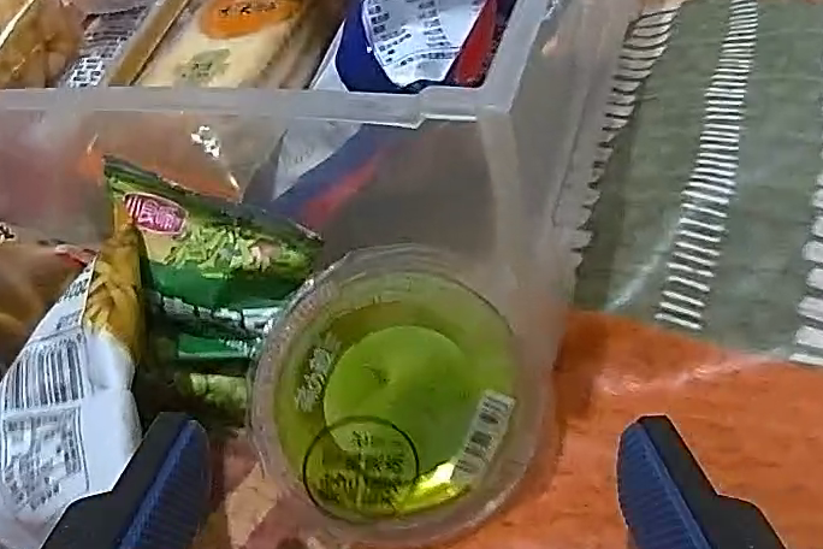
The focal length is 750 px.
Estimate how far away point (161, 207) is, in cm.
16.3
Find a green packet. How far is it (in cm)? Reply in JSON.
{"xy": [220, 266], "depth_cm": 15.6}
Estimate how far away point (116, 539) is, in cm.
8.3
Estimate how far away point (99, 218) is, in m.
0.194
